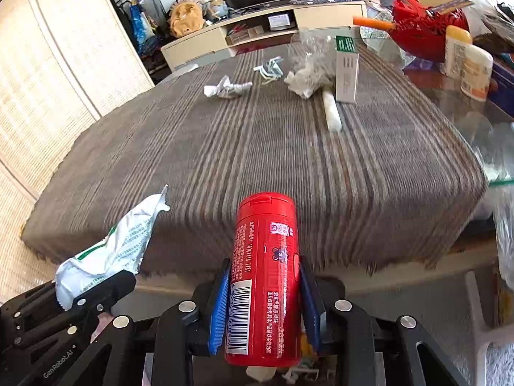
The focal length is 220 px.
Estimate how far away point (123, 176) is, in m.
0.275
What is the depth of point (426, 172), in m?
0.147
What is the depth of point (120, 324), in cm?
6.2
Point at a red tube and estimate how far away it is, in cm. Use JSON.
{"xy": [263, 329], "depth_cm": 8.4}
